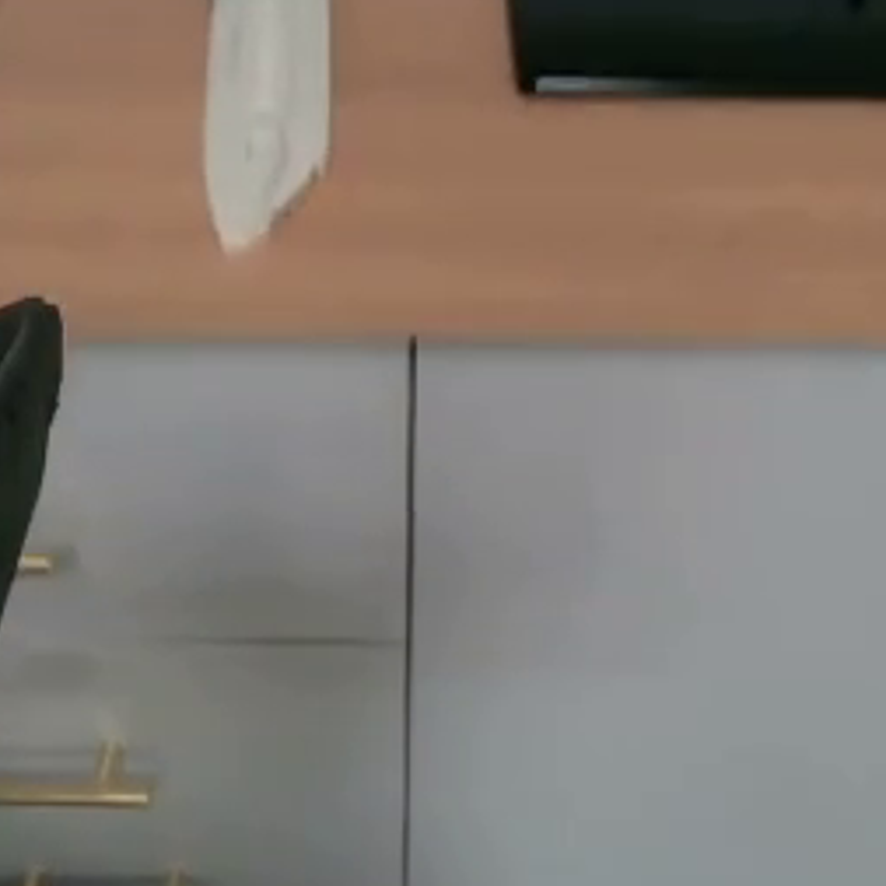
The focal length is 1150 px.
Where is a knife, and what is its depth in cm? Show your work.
Pixel: (267, 40)
Opposite edges: (211, 28), (330, 28)
Size in the image = 330 - 211 = 119 px
Real size ≈ 4.2 cm
Depth = focal length * real size / size in the image = 1150 * 4.2 / 119 = 40.6 cm
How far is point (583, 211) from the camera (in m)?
0.36
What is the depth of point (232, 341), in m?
0.36
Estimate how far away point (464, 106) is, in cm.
39.4
